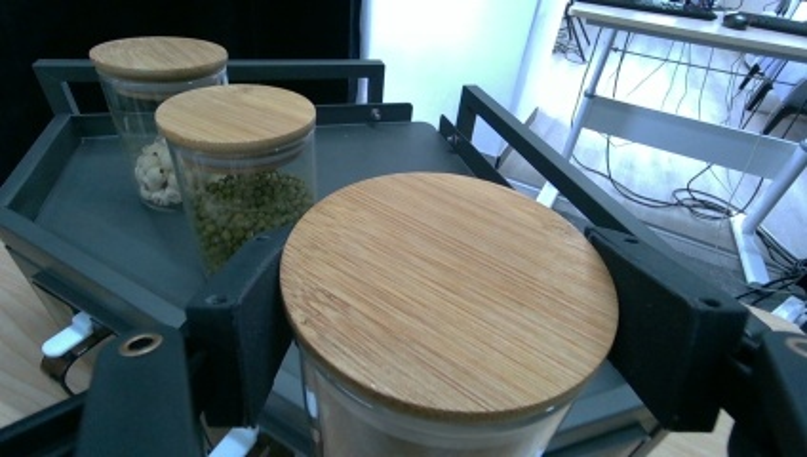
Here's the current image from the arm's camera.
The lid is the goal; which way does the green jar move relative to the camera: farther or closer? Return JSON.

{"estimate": "closer"}

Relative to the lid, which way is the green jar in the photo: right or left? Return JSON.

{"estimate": "left"}

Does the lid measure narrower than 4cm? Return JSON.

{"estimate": false}

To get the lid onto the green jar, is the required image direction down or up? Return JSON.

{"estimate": "up"}

